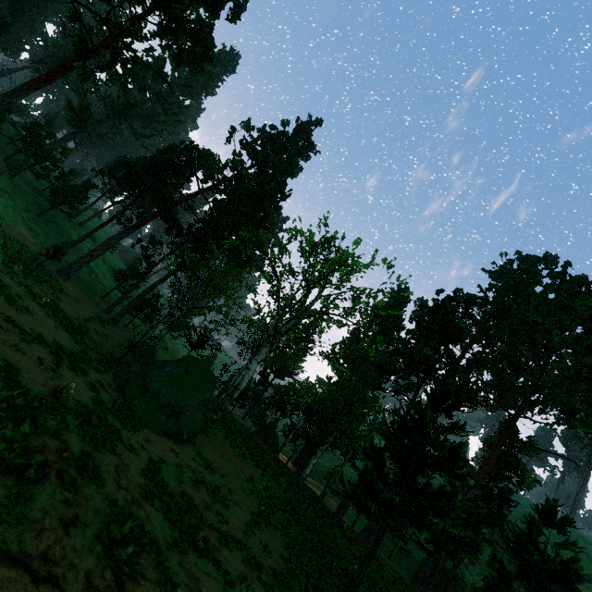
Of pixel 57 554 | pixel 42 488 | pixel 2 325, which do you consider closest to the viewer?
pixel 57 554

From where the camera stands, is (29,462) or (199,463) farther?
(199,463)

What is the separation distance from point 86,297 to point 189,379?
2421 centimetres

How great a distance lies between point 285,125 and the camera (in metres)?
46.2

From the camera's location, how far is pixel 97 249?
116ft

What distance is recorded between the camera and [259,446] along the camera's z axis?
25.5 m

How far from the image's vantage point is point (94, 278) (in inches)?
1769

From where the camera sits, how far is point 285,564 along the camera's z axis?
1516 centimetres

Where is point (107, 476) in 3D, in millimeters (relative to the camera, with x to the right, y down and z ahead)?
(-6404, 6152, 10070)

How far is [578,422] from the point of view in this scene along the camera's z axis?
24.1 metres

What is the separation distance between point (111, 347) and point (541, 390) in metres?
48.5

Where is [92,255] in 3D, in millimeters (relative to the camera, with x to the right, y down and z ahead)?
(-24115, -4779, 35156)

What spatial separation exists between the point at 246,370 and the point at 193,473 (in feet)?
35.6

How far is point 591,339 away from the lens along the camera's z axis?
39375 mm

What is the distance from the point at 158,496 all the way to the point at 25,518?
623cm

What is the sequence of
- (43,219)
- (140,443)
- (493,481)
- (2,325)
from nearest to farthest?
1. (2,325)
2. (140,443)
3. (493,481)
4. (43,219)

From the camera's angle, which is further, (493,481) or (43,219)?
(43,219)

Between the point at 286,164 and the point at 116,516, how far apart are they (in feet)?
146

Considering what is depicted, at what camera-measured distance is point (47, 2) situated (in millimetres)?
68625

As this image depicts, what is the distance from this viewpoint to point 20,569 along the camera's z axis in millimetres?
5660

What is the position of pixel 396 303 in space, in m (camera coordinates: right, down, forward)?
(20.11, 1.58, 59.31)

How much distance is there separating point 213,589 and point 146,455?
6.79 meters

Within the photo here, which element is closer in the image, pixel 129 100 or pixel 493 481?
pixel 493 481
